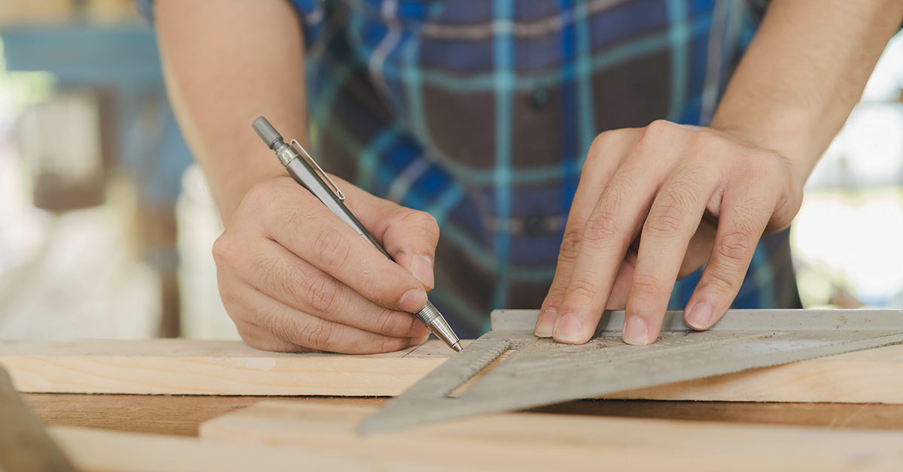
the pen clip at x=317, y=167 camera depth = 40.0 centimeters.
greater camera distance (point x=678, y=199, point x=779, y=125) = Point x=779, y=125.
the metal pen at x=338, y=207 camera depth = 38.6 centimeters.
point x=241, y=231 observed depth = 38.2 centimeters.
